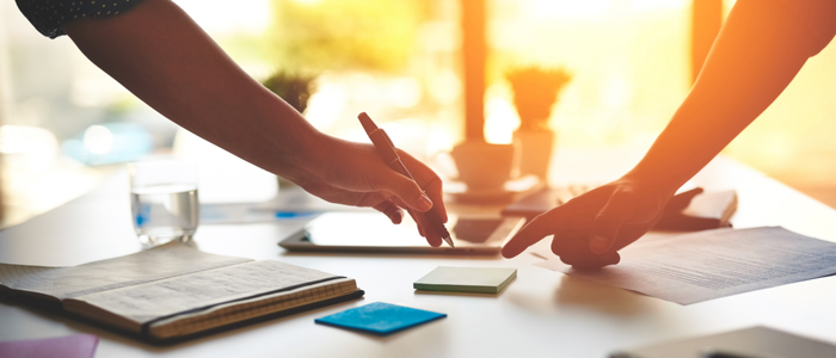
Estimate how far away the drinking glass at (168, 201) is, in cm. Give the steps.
Endpoints: (162, 159), (162, 243)
Real span: about 14.1 cm
Span in pixels = 243 - 159 = 84 px
Focal length: about 620 px
Depth = focal length * real span / span in pixels = 620 * 14.1 / 84 = 104.1 cm
